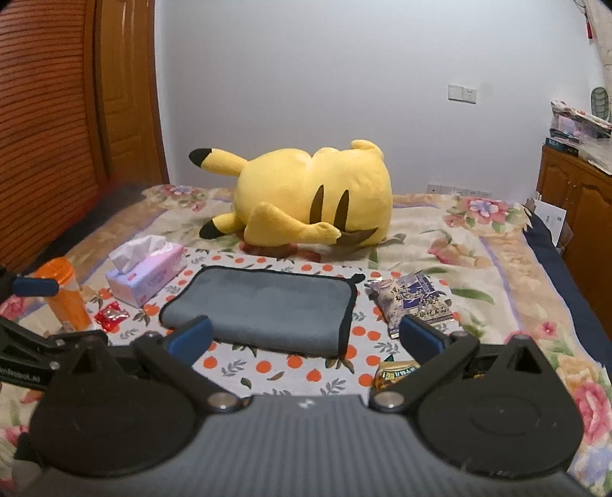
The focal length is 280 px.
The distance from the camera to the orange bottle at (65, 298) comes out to 0.33 meters.
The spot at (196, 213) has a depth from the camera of 0.90 meters.
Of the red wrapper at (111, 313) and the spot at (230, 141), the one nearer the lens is the red wrapper at (111, 313).
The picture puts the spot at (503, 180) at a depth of 1.43 meters.
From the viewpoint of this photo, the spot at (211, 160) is 0.67 meters away.
